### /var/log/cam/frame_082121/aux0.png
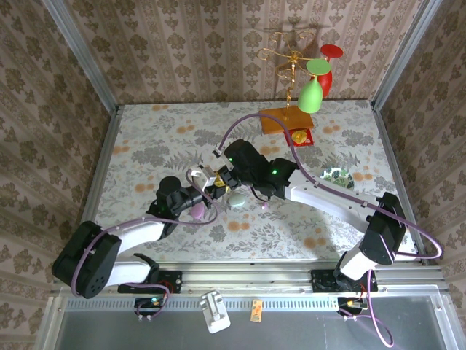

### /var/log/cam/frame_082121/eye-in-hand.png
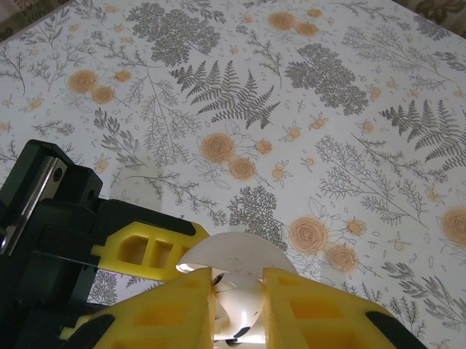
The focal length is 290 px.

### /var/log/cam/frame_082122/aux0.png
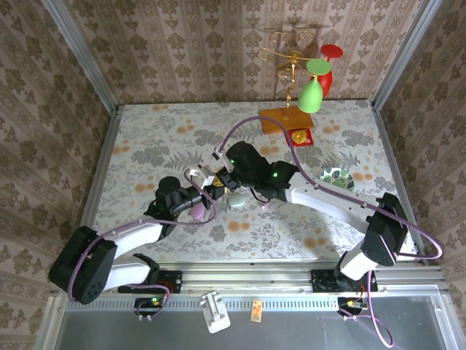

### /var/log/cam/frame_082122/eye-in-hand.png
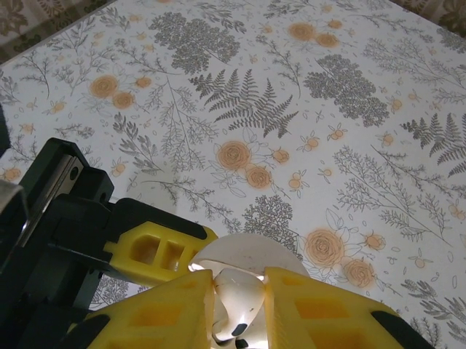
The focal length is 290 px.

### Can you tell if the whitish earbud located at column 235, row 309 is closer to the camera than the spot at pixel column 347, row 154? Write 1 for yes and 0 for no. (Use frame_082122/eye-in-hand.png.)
1

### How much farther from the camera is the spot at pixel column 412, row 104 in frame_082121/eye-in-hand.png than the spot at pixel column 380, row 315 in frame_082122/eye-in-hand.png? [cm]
31.4 cm

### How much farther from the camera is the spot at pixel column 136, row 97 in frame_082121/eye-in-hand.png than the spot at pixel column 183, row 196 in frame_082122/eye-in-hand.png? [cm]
5.2 cm

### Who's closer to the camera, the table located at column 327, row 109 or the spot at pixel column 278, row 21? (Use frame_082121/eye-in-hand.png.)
the table located at column 327, row 109

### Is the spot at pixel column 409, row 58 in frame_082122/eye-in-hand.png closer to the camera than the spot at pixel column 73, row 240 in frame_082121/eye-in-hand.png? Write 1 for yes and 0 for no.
0

